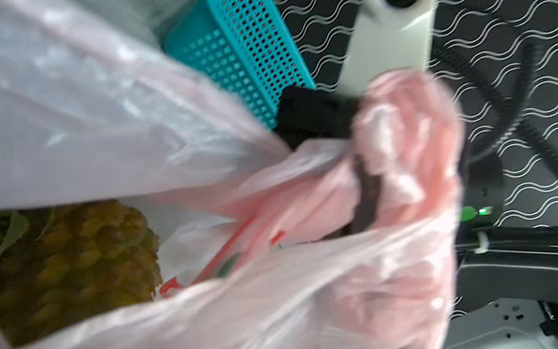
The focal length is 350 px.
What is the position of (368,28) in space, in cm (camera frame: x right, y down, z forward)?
(4.7, -7.1, 18.0)

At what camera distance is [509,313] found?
12.38 inches

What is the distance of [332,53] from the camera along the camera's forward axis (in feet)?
2.411

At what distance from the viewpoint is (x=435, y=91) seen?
4.15 inches

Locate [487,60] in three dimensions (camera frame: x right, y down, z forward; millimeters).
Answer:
(393, -202, 621)

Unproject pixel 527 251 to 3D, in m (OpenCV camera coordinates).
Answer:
(0.206, 0.060, 0.263)

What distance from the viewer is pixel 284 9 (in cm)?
76.4

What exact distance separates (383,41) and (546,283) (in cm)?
24.9

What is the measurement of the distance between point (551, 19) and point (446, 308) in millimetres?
703

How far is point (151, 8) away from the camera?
1.618 feet

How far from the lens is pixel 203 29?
1.419 ft

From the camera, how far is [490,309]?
321mm

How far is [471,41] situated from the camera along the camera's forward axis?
62.8 centimetres

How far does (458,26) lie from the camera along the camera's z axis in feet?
2.077
